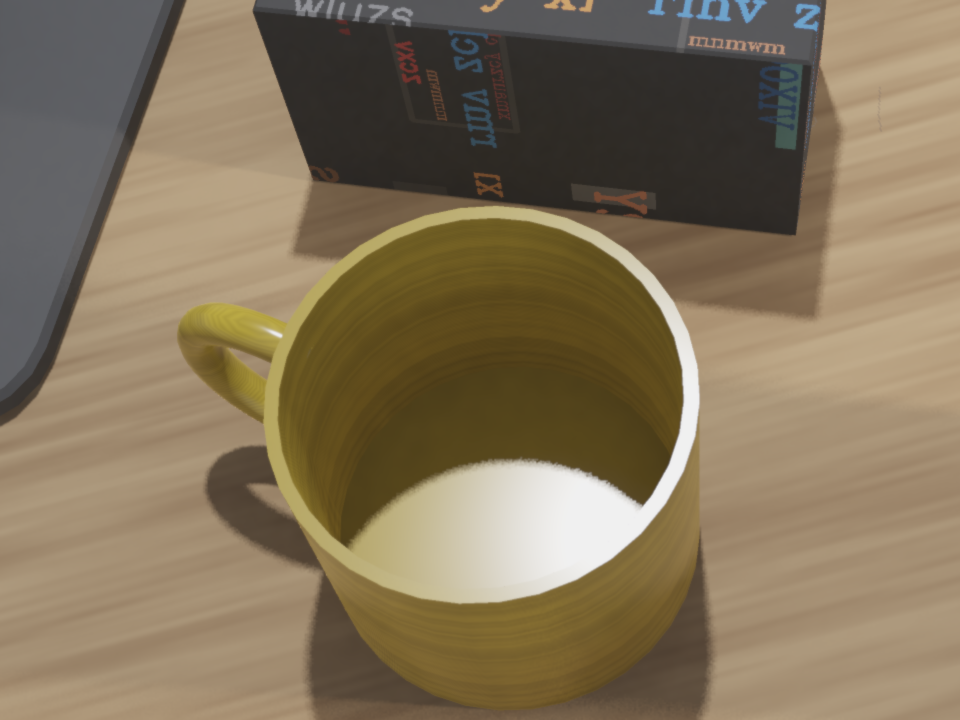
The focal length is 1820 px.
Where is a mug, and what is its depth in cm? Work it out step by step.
Position in the image: (482, 448)
Opposite edges: (371, 240), (638, 660)
Size in pixels = sqrt((638 - 371)**2 + (660 - 240)**2) = 498 px
True size ~ 11.8 cm
Depth = focal length * true size / size in pixels = 1820 * 11.8 / 498 = 43.1 cm
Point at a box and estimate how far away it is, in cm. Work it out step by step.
Position in the image: (559, 101)
Opposite edges: (290, 117), (812, 117)
Size in pixels = 812 - 290 = 522 px
True size ~ 13.6 cm
Depth = focal length * true size / size in pixels = 1820 * 13.6 / 522 = 47.4 cm
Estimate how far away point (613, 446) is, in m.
0.454
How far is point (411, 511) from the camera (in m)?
0.453
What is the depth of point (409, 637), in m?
0.394
